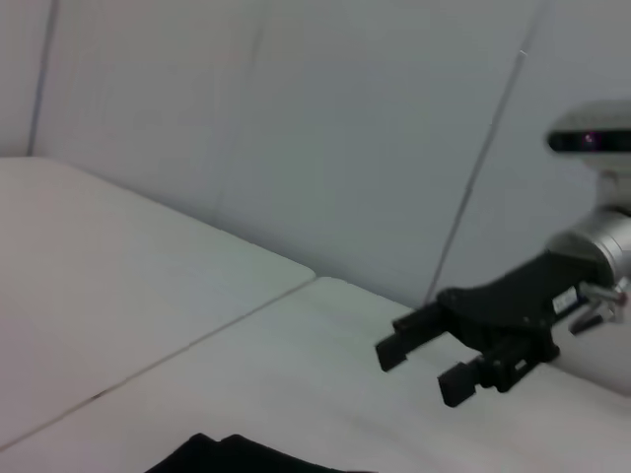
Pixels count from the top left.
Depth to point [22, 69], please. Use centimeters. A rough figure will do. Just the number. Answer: 99
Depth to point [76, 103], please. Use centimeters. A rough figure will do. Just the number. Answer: 105
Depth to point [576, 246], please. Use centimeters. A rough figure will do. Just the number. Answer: 45
